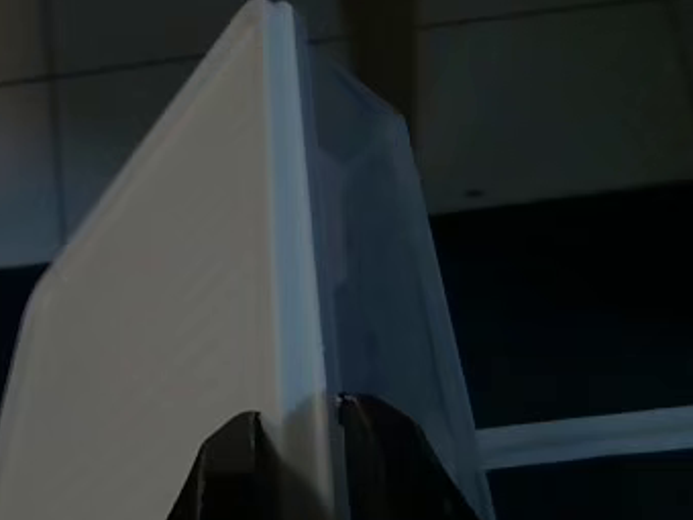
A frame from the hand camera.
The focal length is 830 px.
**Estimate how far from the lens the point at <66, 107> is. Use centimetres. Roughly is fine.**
The camera is 72 centimetres from the point at <66, 107>.

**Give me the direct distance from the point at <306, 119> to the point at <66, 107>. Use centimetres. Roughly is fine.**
It comes to 62 centimetres.

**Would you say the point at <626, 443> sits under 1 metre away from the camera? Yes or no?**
Yes

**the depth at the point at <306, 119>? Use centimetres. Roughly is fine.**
I'd estimate 17 centimetres.

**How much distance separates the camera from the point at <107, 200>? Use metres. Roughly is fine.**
Depth: 0.28 metres.

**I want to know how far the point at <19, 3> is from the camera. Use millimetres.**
Somewhere near 751 millimetres.

